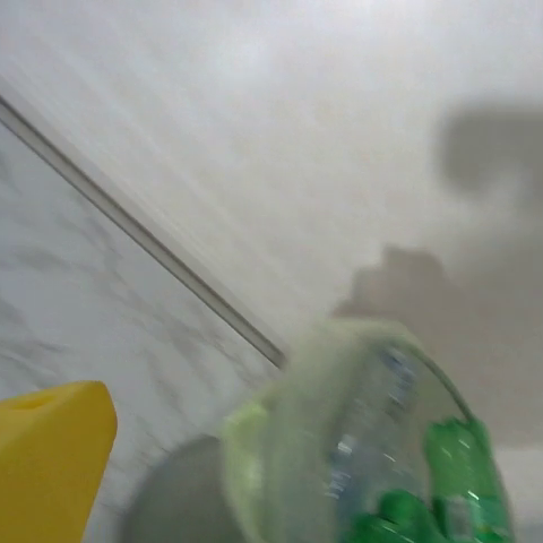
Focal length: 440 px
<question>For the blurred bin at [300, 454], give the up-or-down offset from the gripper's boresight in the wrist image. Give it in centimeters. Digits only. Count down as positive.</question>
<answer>+14.3</answer>
